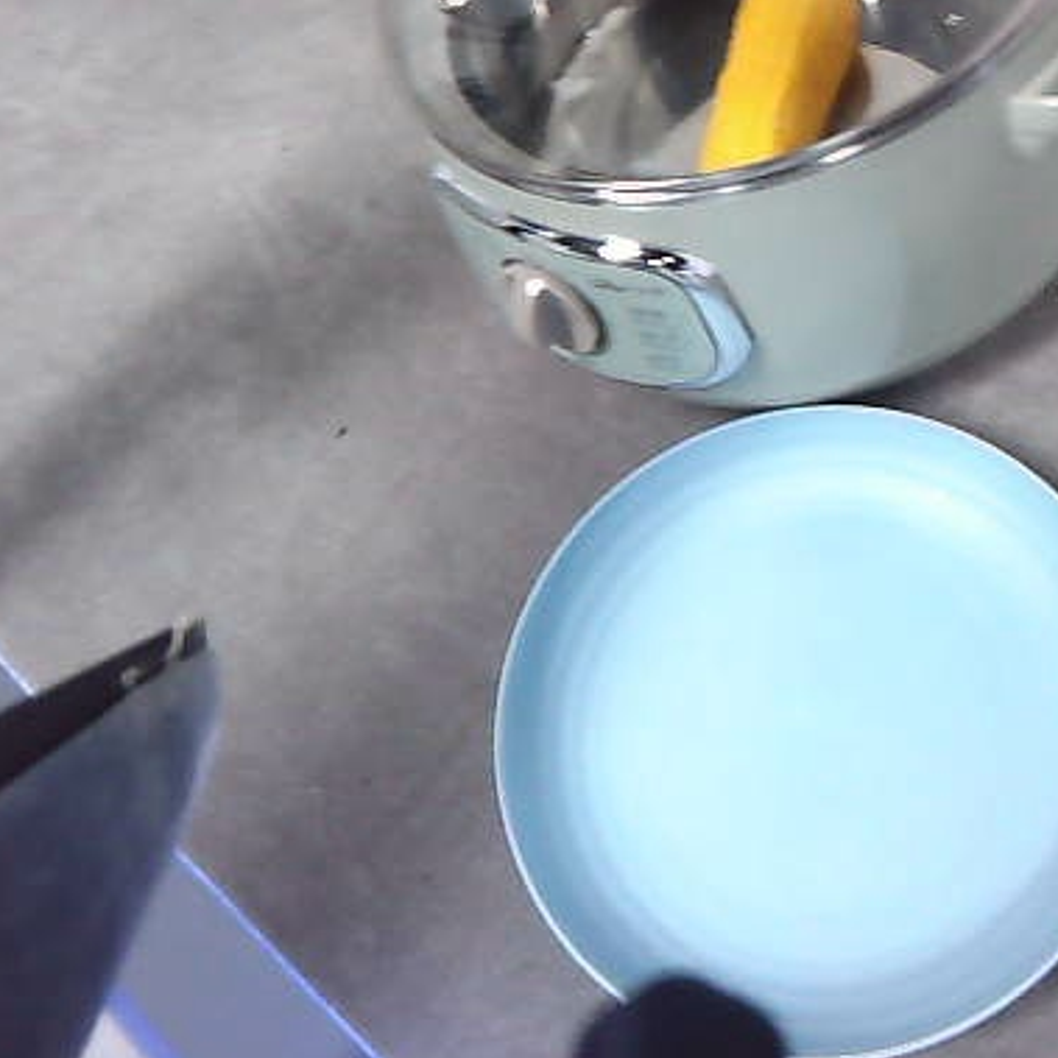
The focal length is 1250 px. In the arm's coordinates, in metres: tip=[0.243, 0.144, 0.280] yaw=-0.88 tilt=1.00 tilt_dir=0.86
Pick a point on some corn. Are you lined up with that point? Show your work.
Corn: at (783, 60)
Where the gripper would land if lowered vertically: (885, 1036)
Offset right in the image ≈ 0.001 m
Offset up in the image ≈ 0.286 m
Image right, in the arm's axes = (cos(yaw), sin(yaw)) = (cos(-0.88), sin(-0.88)) = (0.637, -0.771)
Image up, in the arm's axes = (-sin(yaw), cos(yaw)) = (0.771, 0.637)
Move = offset right × image right + offset up × image up = 0.001 × (0.637, -0.771) + 0.286 × (0.771, 0.637) = (0.221, 0.181) m
Goal = tip + move = (0.243, 0.144) + (0.221, 0.181) = (0.464, 0.325) m
Length of the move = √(0.221² + 0.181²) = 0.286 m
Lined up (within 0.02 m)? 0.286 ≥ 0.02, so no
